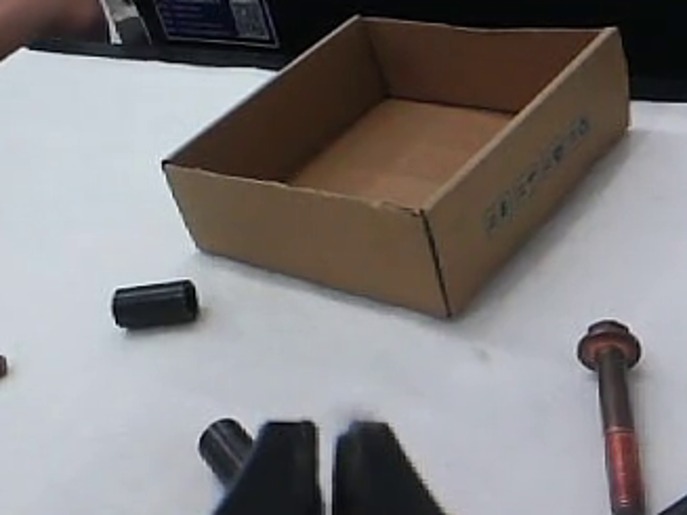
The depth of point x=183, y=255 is 0.476 meters.
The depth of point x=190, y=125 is 0.586 meters.
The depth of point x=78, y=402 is 0.407 meters.
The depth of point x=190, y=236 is 0.488 meters.
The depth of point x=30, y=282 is 0.491 meters.
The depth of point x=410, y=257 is 0.381 meters.
